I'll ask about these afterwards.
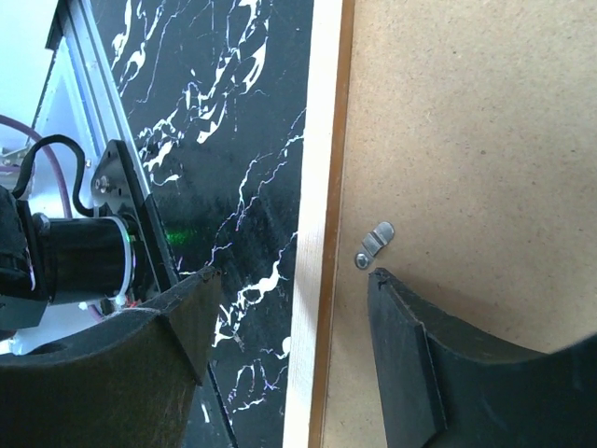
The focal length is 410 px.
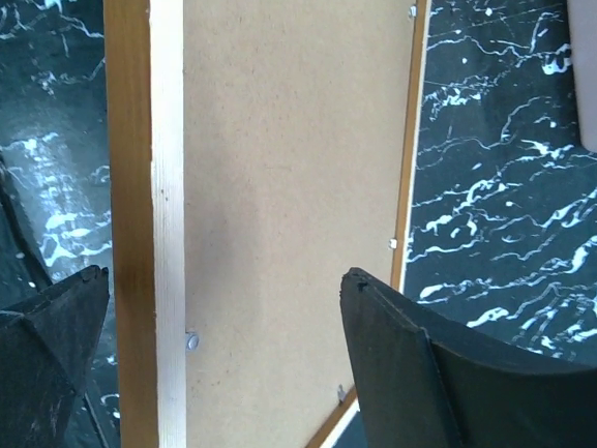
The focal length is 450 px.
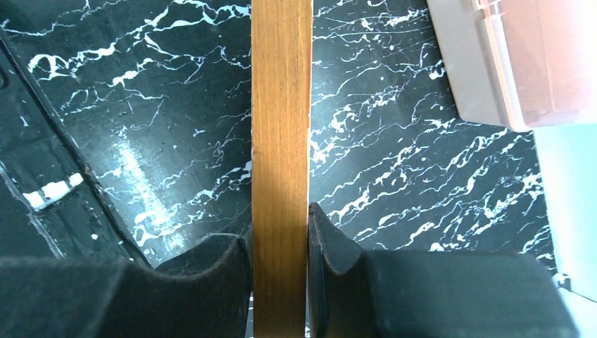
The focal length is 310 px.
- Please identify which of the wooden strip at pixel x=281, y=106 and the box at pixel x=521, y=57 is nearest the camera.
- The wooden strip is closer to the camera.
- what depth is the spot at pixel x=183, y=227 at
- Roughly 40.6cm.
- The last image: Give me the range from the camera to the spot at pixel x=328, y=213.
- Roughly 47.3cm.
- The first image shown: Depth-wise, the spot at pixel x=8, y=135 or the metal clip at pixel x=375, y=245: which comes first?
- The metal clip at pixel x=375, y=245 is the nearer one.
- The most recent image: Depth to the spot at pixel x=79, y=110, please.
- Around 34.8cm.
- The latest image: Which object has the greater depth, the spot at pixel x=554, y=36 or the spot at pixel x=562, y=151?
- Farther: the spot at pixel x=562, y=151
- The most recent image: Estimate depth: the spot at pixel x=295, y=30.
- 10.8cm.
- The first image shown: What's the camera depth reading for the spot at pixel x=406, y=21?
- About 14.3cm.
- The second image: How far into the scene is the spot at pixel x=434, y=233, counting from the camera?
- It's 46.8cm away.
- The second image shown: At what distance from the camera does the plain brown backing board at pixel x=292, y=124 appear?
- Around 22.1cm.
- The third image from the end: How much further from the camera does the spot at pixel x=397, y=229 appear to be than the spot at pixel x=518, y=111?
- The gap is 3.0cm.
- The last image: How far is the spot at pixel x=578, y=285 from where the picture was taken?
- It's about 68.6cm away.
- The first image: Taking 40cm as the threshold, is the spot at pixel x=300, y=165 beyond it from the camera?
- Nope
